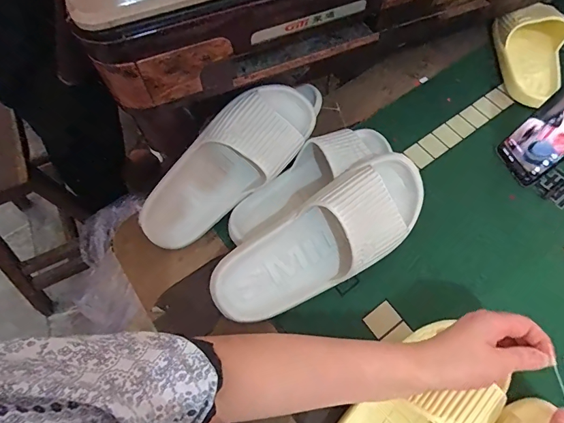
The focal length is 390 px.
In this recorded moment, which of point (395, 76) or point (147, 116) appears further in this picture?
point (395, 76)

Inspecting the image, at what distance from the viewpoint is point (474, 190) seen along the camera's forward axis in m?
0.56

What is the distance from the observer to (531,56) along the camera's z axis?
0.64 metres

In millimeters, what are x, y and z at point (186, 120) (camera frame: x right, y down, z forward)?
(-130, -125, 528)

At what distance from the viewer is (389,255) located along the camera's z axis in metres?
0.51

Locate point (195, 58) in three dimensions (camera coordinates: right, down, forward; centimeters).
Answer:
(-9.4, -16.8, 42.2)

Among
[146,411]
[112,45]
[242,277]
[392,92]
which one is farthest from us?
[392,92]

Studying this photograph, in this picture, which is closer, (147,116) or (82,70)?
(147,116)

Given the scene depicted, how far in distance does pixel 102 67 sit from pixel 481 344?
18.24 inches

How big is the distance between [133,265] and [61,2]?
1.015ft

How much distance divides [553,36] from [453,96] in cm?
20.6

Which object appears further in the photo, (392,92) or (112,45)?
(392,92)

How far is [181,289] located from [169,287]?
0.052ft

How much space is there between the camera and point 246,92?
0.53 m

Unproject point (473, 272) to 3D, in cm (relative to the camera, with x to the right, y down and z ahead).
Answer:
(25.1, 8.0, 50.4)

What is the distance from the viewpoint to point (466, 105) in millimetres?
628

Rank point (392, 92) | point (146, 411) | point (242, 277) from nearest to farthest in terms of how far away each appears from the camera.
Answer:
point (146, 411)
point (242, 277)
point (392, 92)

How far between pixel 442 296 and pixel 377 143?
0.24 meters

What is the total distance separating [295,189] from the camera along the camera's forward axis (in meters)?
0.54

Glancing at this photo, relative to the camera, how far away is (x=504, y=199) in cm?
54.8

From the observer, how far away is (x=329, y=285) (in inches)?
18.76

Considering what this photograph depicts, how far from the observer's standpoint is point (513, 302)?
48.0 cm

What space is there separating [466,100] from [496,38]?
0.15 meters
